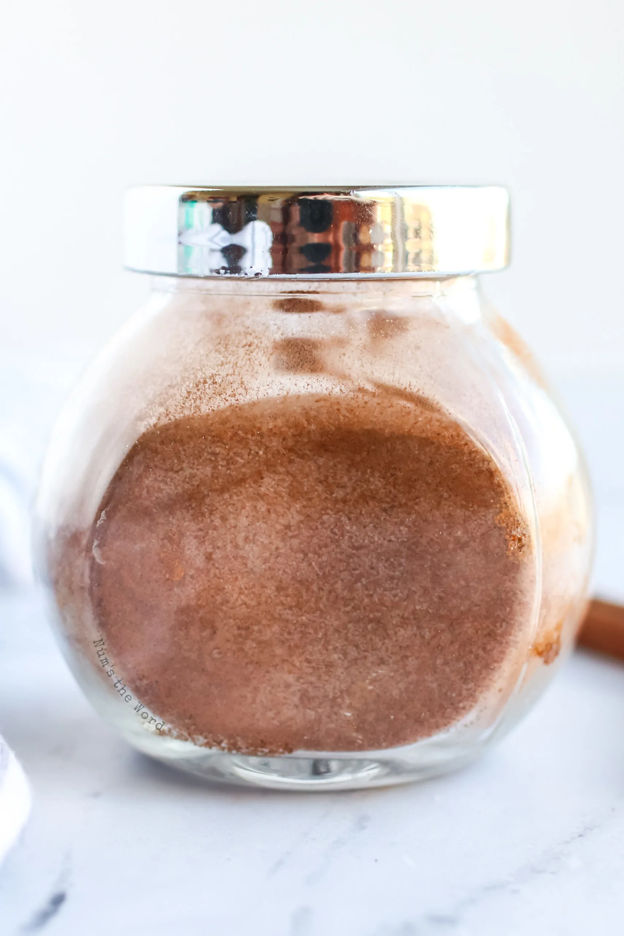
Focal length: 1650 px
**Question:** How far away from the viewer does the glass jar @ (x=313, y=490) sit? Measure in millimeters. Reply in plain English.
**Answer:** The depth of the glass jar @ (x=313, y=490) is 205 mm.

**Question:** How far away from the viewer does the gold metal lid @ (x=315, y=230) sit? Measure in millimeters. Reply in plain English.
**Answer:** The depth of the gold metal lid @ (x=315, y=230) is 206 mm.

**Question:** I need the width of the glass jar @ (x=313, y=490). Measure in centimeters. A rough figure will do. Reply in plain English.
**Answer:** Measured across, the glass jar @ (x=313, y=490) comes to 7 cm.

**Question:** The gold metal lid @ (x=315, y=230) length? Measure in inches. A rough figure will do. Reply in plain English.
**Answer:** Measured along its longest side, the gold metal lid @ (x=315, y=230) is about 2 in.

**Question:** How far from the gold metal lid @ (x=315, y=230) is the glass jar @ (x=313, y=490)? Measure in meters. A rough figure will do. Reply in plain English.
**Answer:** Between the glass jar @ (x=313, y=490) and the gold metal lid @ (x=315, y=230), the distance is 0.03 m.

